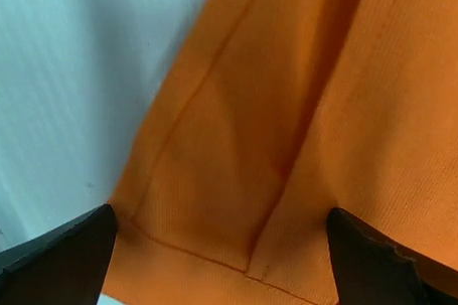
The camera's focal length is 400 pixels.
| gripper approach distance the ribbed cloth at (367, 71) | 2 cm |
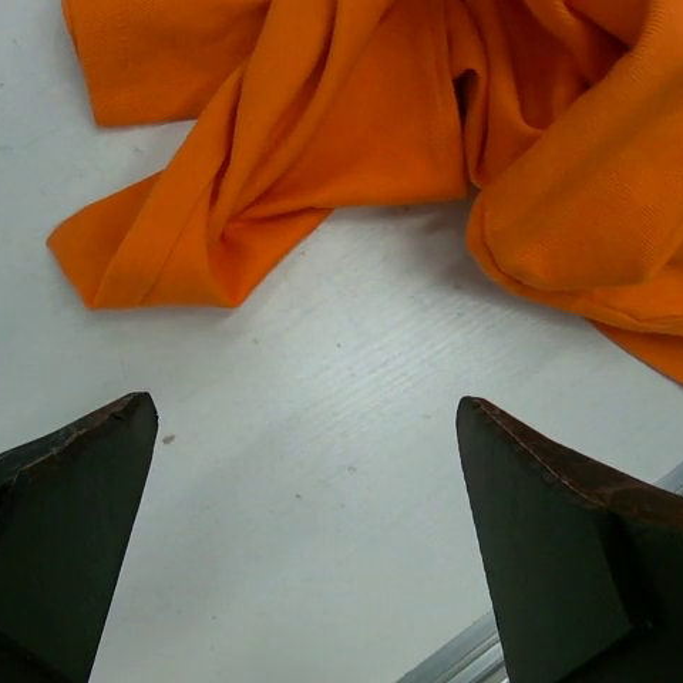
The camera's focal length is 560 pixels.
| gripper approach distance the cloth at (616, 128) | 12 cm |
